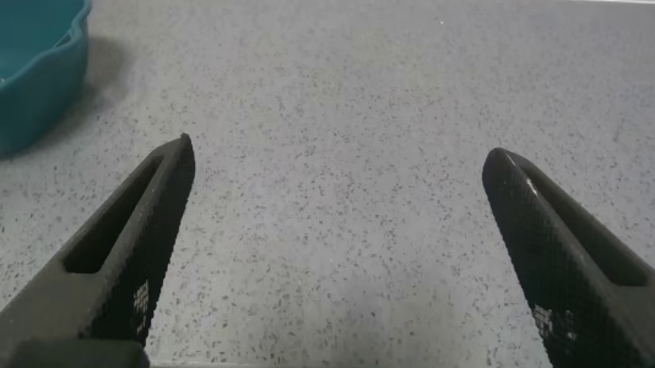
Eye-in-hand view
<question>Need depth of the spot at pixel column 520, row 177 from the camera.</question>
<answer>Around 10.4 centimetres.</answer>
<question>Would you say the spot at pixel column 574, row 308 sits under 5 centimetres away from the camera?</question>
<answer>Nope.</answer>
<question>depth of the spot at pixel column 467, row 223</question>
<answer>Around 31.3 centimetres.</answer>
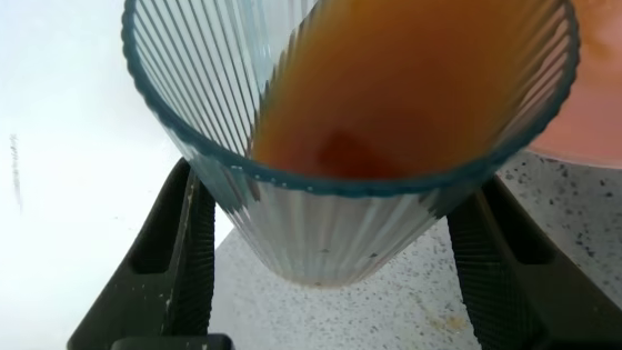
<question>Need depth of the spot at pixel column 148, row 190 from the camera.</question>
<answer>Around 33.1 centimetres.</answer>
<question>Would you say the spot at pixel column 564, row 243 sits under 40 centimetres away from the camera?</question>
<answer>Yep.</answer>
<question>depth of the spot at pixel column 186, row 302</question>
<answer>Around 7.7 centimetres.</answer>
